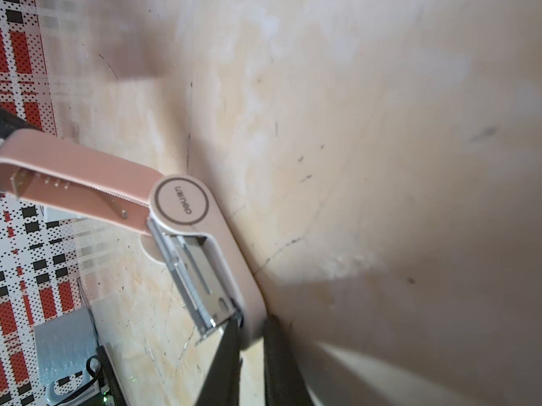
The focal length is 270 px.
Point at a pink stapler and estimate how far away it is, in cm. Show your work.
Location: (53, 173)
Opposite edges: (24, 129), (264, 306)
Apparent size = √((264 - 24)² + (306 - 129)²) = 298 px
Actual size ≈ 10.9 cm
Distance = focal length · actual size / apparent size = 270 · 10.9 / 298 = 9.9 cm
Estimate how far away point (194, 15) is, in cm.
10.1
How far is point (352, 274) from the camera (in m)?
0.07
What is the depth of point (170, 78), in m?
0.12
